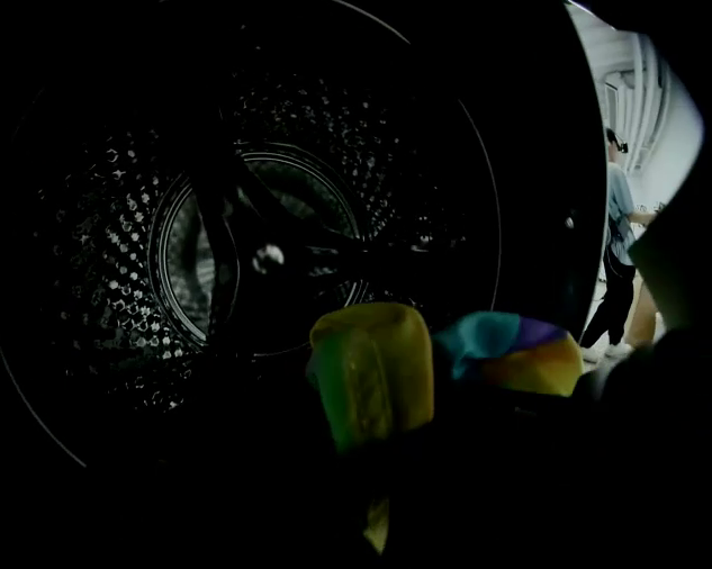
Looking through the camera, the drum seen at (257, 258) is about 36.0 centimetres away.
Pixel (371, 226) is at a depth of 41.5 centimetres.
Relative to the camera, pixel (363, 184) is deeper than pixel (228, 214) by 7.0 centimetres.
